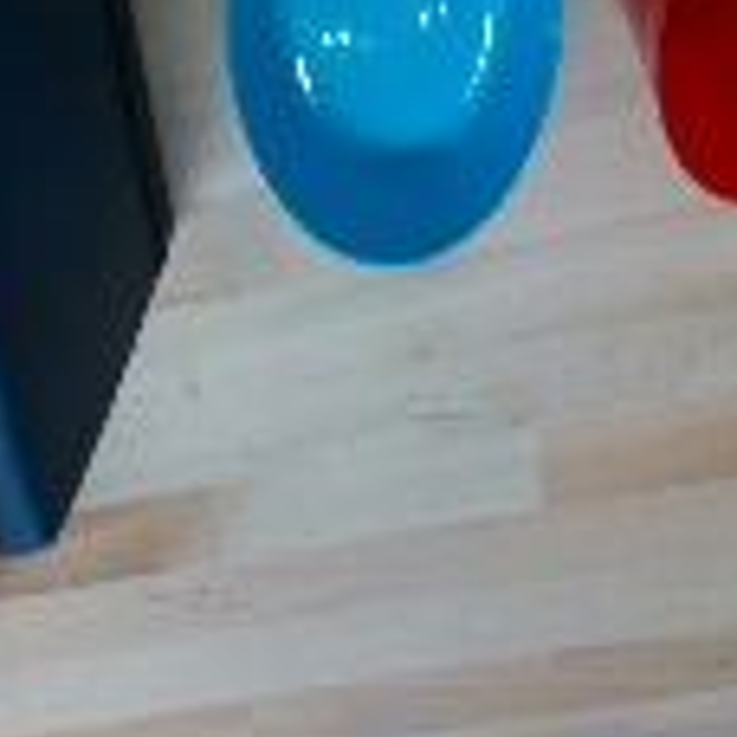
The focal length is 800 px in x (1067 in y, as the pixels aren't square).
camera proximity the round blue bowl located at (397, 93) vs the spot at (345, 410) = round blue bowl located at (397, 93)
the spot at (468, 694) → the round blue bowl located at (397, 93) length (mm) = 251
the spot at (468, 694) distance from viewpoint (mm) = 440
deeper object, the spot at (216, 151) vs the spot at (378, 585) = spot at (378, 585)
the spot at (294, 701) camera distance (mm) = 440
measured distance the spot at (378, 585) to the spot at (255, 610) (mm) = 65
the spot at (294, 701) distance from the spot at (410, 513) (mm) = 113
